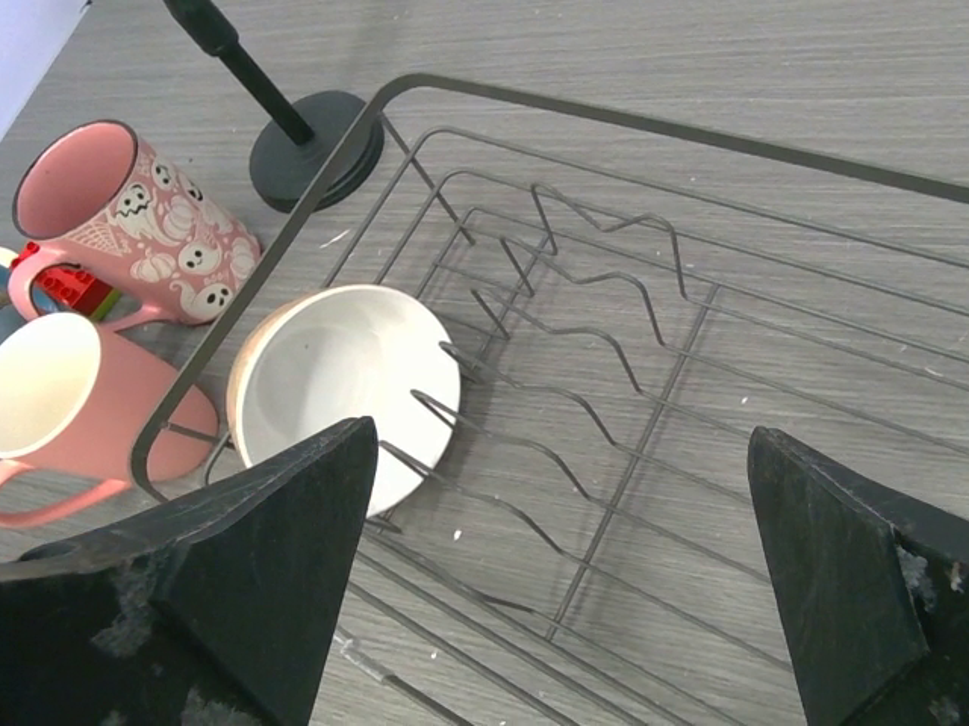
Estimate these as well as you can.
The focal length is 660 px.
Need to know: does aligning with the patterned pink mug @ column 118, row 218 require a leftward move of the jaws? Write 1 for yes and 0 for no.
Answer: 1
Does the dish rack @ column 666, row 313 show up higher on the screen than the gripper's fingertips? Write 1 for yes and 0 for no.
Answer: 1
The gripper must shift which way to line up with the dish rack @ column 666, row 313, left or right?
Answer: right
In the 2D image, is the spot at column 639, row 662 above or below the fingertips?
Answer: below
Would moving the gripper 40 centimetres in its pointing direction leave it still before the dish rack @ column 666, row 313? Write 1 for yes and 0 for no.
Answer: 0
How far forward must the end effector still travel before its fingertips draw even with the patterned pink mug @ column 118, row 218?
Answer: approximately 22.0 centimetres
